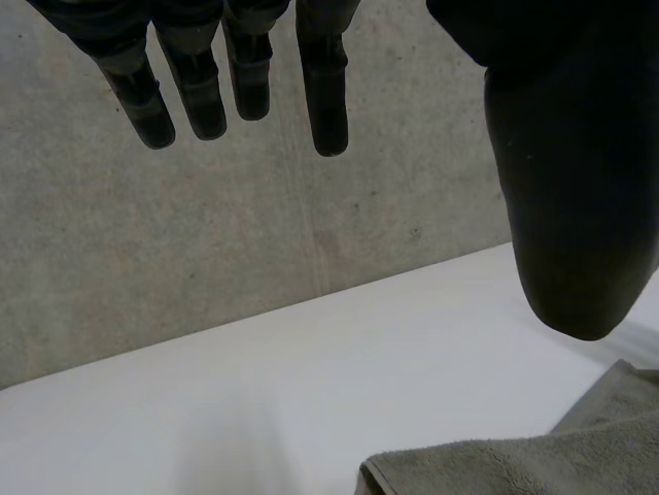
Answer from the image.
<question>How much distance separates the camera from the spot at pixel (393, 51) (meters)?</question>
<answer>I'd say 0.688 meters.</answer>
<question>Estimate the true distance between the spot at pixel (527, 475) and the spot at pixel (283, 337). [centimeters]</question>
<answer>approx 39.9 centimeters</answer>
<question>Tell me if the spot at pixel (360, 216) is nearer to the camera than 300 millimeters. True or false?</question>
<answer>false</answer>
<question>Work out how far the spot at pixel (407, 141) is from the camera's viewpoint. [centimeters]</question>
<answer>Its depth is about 73.4 centimeters.</answer>
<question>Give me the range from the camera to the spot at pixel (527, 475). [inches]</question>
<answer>The depth is 11.1 inches.</answer>
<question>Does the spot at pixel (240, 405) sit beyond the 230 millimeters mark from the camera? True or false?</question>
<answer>true</answer>
